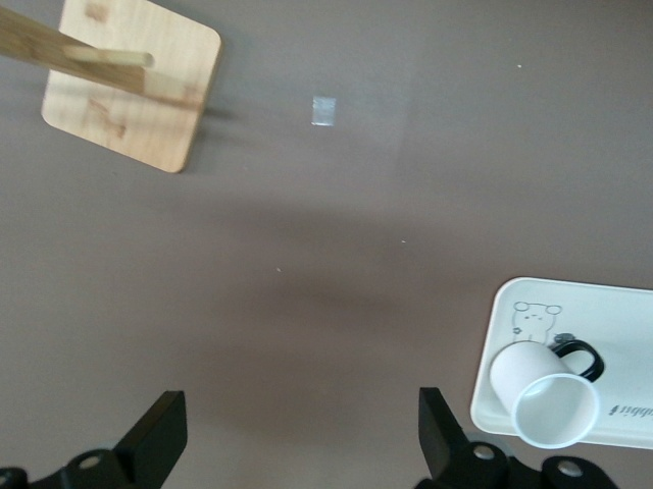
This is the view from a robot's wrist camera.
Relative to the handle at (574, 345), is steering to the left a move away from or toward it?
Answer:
away from
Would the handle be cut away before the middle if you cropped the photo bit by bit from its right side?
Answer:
yes
